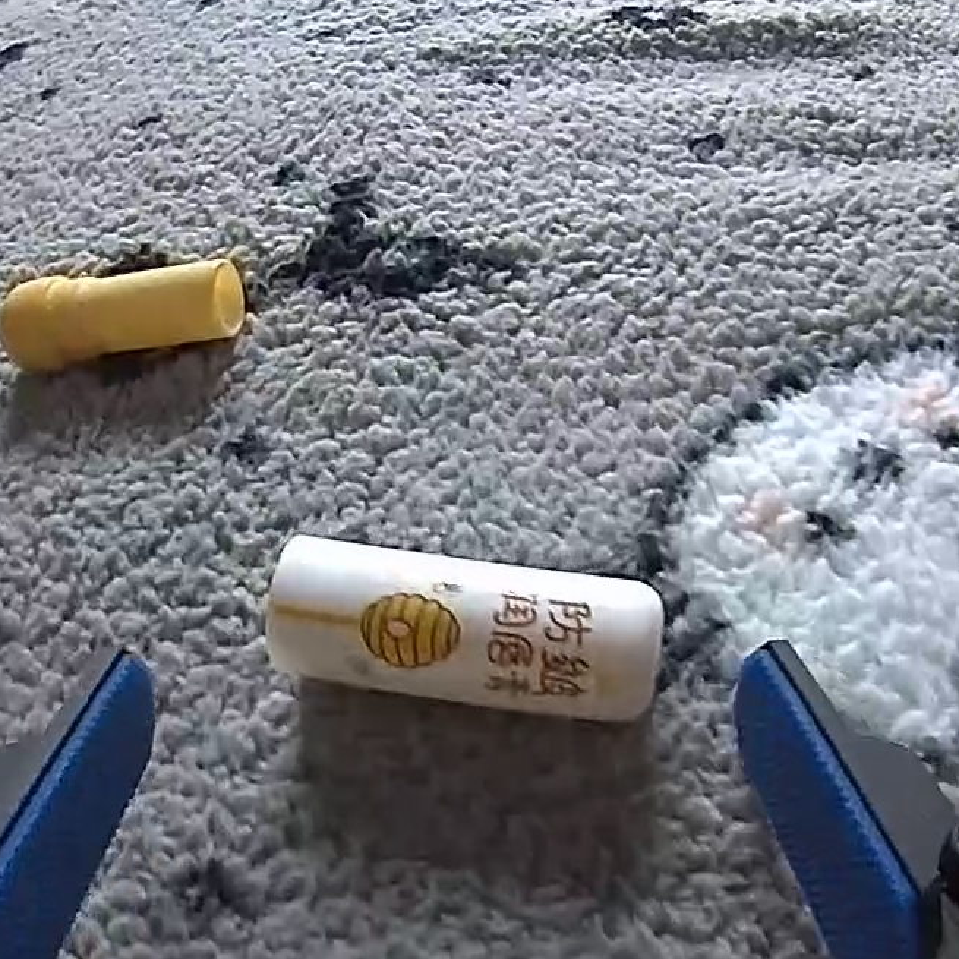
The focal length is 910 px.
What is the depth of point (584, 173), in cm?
20.3
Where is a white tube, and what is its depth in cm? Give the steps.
Position in the image: (463, 647)
Edges: (266, 607), (661, 654)
Size in the image = sqrt((661 - 266)^2 + (654 - 607)^2) = 398 px
Real size ≈ 5.3 cm
Distance = focal length * real size / size in the image = 910 * 5.3 / 398 = 12.1 cm
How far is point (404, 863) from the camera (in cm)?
11.3
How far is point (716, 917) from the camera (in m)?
0.102
